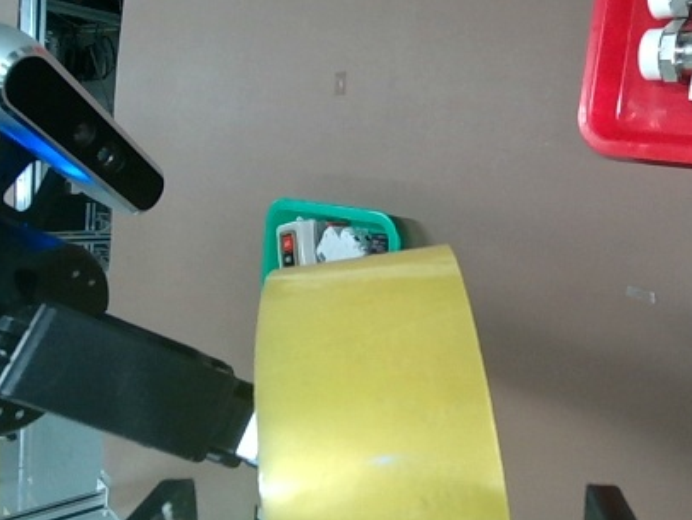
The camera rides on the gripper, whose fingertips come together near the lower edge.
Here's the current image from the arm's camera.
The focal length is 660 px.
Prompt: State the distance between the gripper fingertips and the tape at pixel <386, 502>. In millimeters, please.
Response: About 14 millimeters straight-line.

